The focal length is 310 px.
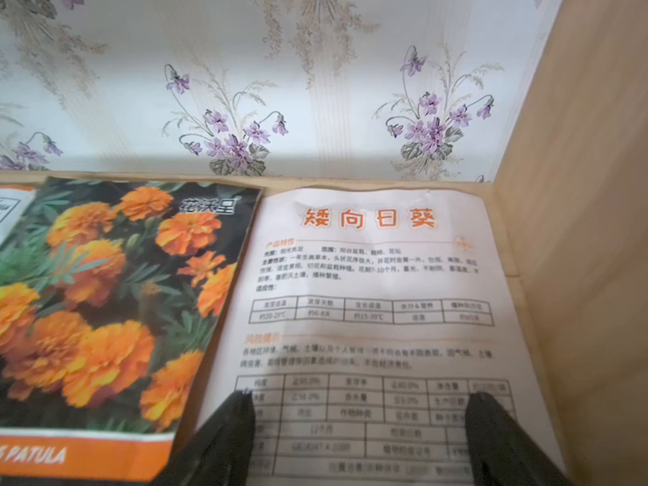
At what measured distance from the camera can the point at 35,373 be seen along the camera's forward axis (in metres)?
0.12

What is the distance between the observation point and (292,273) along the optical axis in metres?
0.13

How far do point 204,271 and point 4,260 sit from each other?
9.1cm

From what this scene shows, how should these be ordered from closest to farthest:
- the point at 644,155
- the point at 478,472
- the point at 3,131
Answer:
the point at 644,155
the point at 478,472
the point at 3,131

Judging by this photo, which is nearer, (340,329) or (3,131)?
(340,329)

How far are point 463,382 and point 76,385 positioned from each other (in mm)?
131

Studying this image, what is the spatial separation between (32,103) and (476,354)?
12.02 inches

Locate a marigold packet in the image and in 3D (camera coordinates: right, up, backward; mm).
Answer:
(92,302), at (-91, -22, -136)

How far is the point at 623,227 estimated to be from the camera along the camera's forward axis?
0.07 meters

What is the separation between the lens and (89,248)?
0.497 feet

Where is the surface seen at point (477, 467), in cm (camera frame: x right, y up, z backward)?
(4.3, -5.8, -8.6)

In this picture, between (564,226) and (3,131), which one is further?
(3,131)

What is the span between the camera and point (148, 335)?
0.12 metres

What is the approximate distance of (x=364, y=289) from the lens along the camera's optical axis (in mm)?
125

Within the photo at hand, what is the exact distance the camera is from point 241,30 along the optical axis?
19.3 cm

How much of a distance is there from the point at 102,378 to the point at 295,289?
0.232 feet

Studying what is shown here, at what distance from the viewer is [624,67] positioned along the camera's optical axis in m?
0.07

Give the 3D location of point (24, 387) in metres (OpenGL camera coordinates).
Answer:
(-0.101, -0.046, -0.119)
